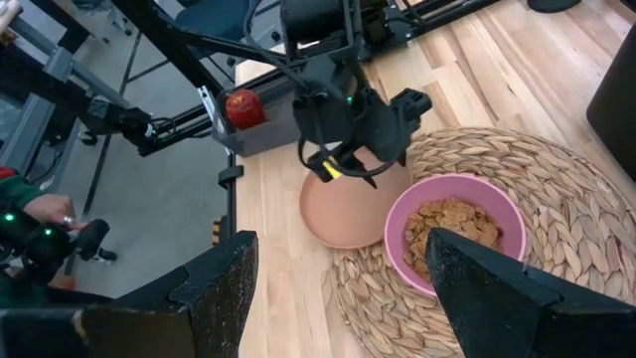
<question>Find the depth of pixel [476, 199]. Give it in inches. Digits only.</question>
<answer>16.1</answer>
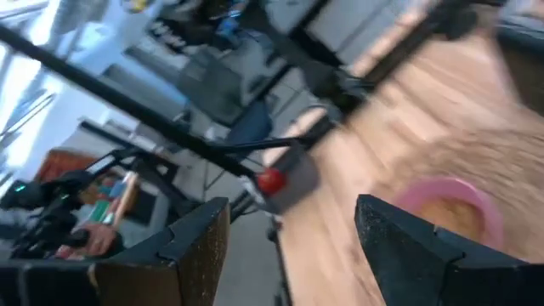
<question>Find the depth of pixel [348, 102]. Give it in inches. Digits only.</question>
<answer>30.5</answer>
